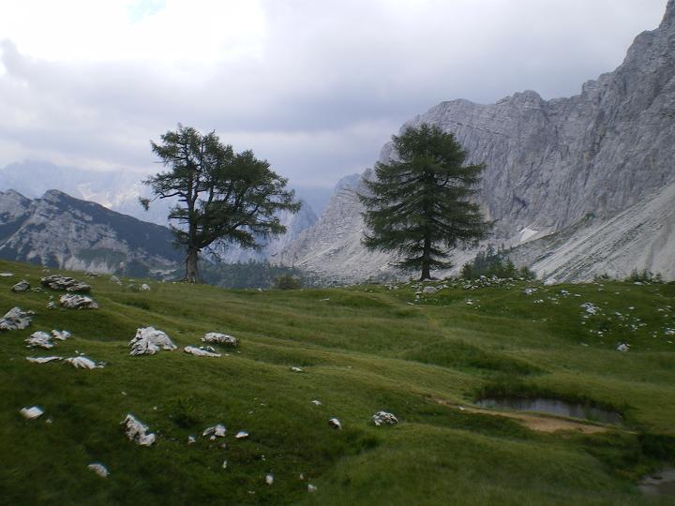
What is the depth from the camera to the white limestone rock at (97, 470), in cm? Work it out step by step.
Opposite edges: (90, 464), (108, 476)
Real span across the view ≈ 27.4 cm
Span in the image = √((108 - 90)² + (476 - 464)²) = 22 px
Focal length ≈ 740 px
Depth = focal length × real span / span in the image = 740 × 27.4 / 22 = 921.6 cm
